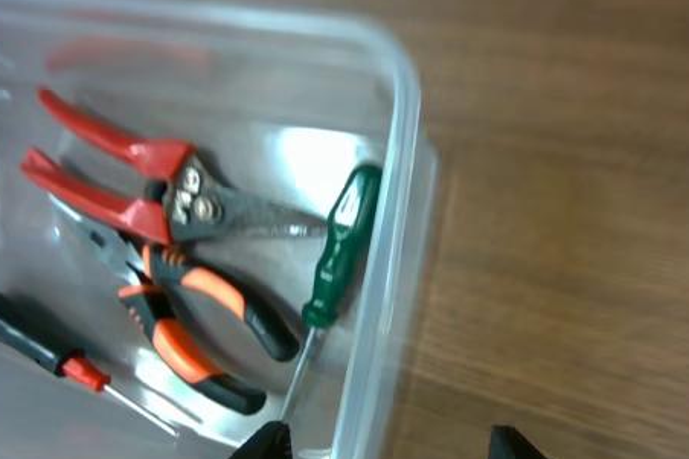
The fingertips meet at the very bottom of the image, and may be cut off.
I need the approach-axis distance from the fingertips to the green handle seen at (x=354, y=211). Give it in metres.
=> 0.124
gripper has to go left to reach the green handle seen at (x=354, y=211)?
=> Yes
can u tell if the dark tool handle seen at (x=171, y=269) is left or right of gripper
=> left
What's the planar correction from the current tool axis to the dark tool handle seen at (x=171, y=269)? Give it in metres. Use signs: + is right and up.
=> (-0.102, -0.026)
